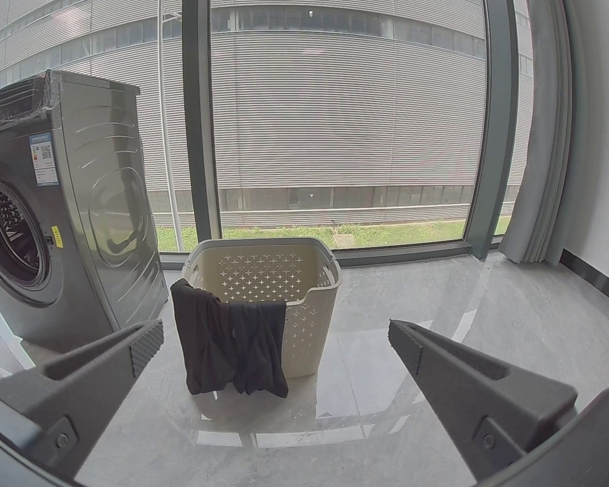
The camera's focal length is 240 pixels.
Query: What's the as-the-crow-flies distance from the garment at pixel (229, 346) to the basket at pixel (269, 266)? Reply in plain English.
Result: The estimated distance from the basket at pixel (269, 266) to the garment at pixel (229, 346) is 30.2 centimetres.
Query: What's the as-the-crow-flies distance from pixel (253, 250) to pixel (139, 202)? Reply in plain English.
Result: The estimated distance from pixel (139, 202) to pixel (253, 250) is 41.1 centimetres.
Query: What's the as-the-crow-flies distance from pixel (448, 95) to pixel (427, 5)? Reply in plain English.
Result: The estimated distance from pixel (427, 5) to pixel (448, 95) is 45.6 centimetres.
